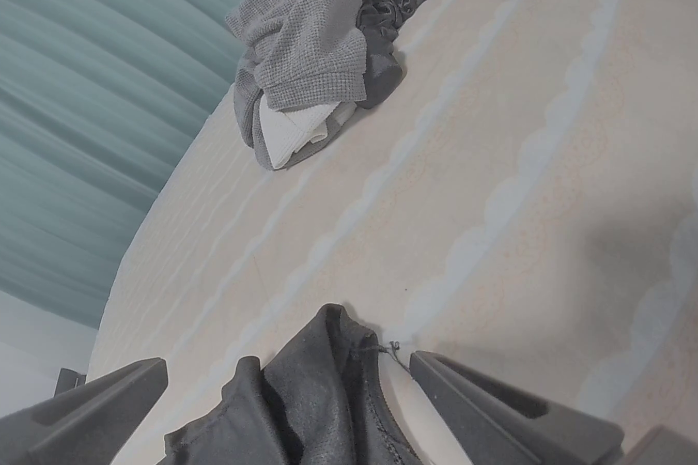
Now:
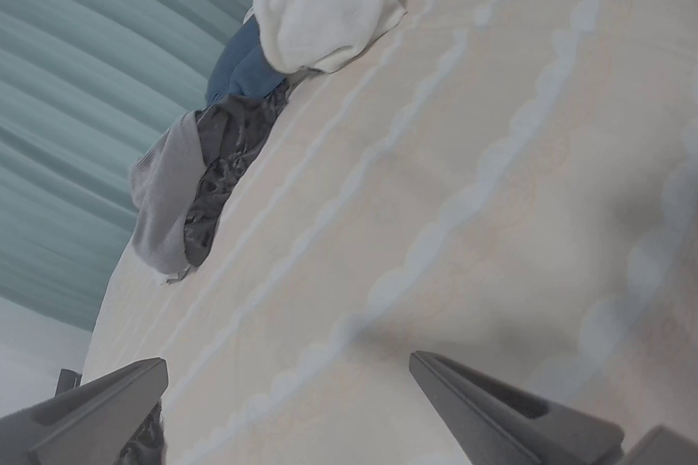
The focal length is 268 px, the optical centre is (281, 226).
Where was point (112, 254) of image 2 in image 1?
[123, 239]
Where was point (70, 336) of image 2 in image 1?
[72, 333]
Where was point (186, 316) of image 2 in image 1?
[396, 158]
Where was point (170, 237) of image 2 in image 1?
[347, 45]
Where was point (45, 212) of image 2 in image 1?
[51, 191]
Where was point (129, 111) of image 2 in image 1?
[154, 75]
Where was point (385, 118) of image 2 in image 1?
out of view
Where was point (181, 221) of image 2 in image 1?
[359, 32]
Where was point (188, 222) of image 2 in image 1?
[364, 39]
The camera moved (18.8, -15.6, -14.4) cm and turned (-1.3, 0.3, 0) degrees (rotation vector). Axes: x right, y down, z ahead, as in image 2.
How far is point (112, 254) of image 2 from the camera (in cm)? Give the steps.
Match in image 1: (123, 239)
Lens distortion: too large to triangulate
Depth ~ 181.6 cm
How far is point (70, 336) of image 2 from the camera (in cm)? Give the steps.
Match in image 1: (72, 333)
Lens distortion: too large to triangulate
Depth ~ 207.9 cm
